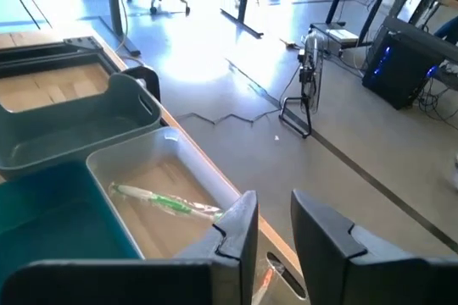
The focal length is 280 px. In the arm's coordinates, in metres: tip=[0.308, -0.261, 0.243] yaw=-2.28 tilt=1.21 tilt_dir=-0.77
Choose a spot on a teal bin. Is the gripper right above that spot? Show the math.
Teal bin: pixel (46, 219)
Going straight down, the gripper lands: below the picture
Offset right in the picture: about -0.229 m
Offset up in the picture: about 0.127 m
Picture right, in the arm's axes = (cos(yaw), sin(yaw)) = (cos(-2.28), sin(-2.28)) = (-0.651, -0.759)
Picture up, in the arm's axes = (-sin(yaw), cos(yaw)) = (0.759, -0.651)
Move = offset right * picture right + offset up * picture up = -0.229 * (-0.651, -0.759) + 0.127 * (0.759, -0.651) = (0.245, 0.091) m
Target = tip + move = (0.308, -0.261) + (0.245, 0.091) = (0.553, -0.170) m
Distance to move = sqrt(0.245^2 + 0.091^2) = 0.261 m
Lined up (within 0.02 m)? 0.261 >= 0.02, so no
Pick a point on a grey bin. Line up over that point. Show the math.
Grey bin: pixel (38, 138)
Going straight down, the gripper lands: below the picture
Offset right in the picture: about -0.299 m
Offset up in the picture: about 0.249 m
Picture right, in the arm's axes = (cos(yaw), sin(yaw)) = (cos(-2.28), sin(-2.28)) = (-0.651, -0.759)
Picture up, in the arm's axes = (-sin(yaw), cos(yaw)) = (0.759, -0.651)
Move = offset right * picture right + offset up * picture up = -0.299 * (-0.651, -0.759) + 0.249 * (0.759, -0.651) = (0.384, 0.065) m
Target = tip + move = (0.308, -0.261) + (0.384, 0.065) = (0.692, -0.196) m
Distance to move = sqrt(0.384^2 + 0.065^2) = 0.389 m
Lined up to begin with (within 0.02 m)? 0.389 >= 0.02, so no
